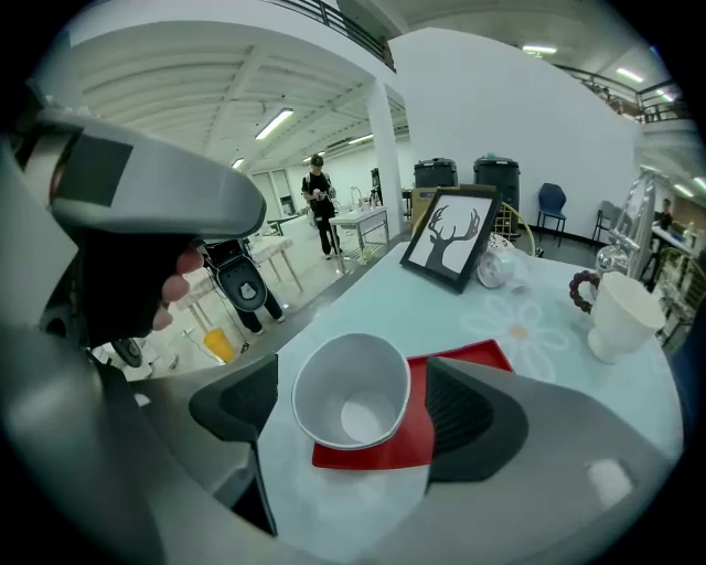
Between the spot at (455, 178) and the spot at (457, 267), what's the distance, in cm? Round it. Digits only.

234

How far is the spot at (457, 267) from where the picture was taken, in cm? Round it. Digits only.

26

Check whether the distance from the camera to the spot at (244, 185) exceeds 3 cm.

yes

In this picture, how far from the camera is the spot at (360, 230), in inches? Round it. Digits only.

72

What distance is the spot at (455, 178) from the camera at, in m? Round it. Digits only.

1.80

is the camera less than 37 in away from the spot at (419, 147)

no

